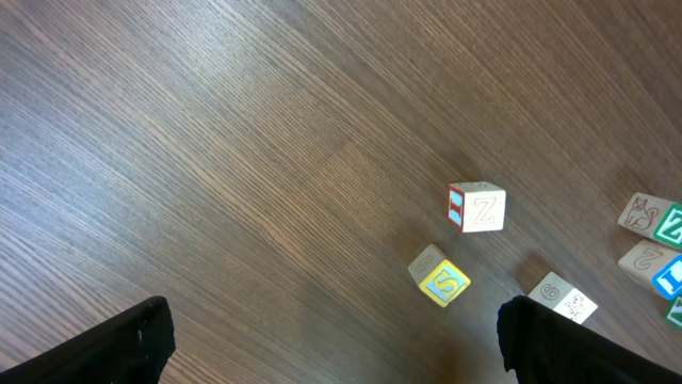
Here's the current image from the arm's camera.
Gripper's leading side when heading for the yellow cube at pixel 441,281, camera view: right or left? Format: JSON
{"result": "right"}
Would a gripper starting at the right edge of the image have more or less risk of hitting the pale wooden cube at pixel 555,293 than one at the left edge? Format: JSON
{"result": "more"}
Seen from in front of a backlit sign showing this photo, does the pale wooden cube at pixel 555,293 appear to the left or right of the yellow cube at pixel 441,281? Format: JSON
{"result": "right"}
